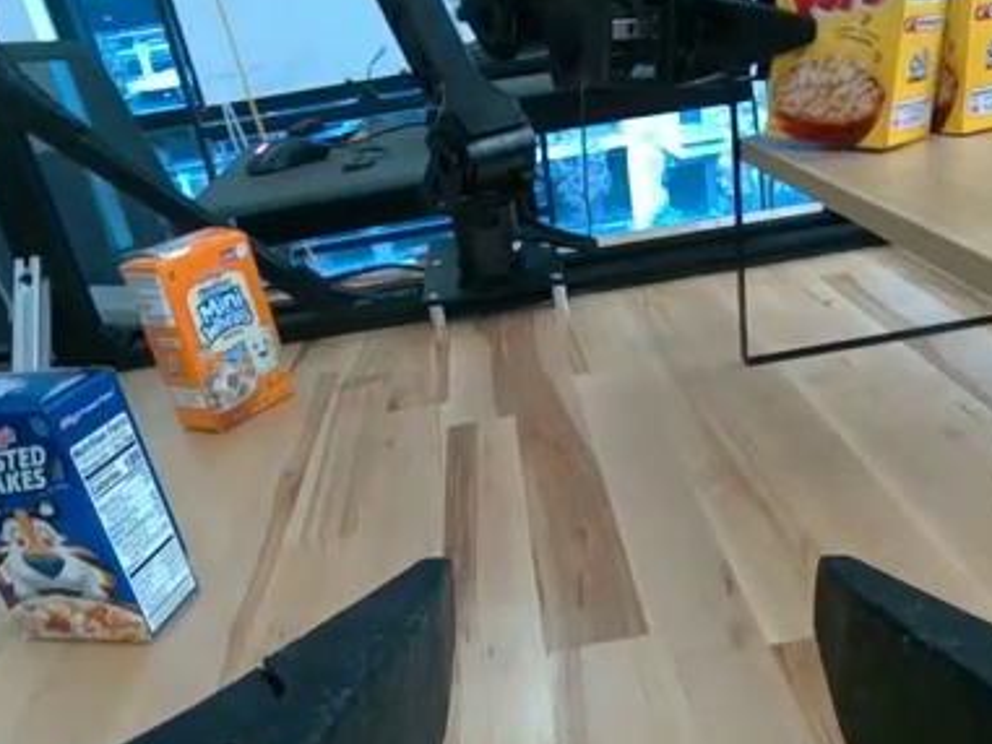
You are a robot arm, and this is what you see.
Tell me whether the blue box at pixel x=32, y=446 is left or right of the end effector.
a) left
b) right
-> a
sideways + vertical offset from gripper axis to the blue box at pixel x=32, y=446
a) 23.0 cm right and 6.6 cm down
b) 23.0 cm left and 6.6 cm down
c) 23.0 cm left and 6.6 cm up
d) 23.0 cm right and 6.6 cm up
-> b
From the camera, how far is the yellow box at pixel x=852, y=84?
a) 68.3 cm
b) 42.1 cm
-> b
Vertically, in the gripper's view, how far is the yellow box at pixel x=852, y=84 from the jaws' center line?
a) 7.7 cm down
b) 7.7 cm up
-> b
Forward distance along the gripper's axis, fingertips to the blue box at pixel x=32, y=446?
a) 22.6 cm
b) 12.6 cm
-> a
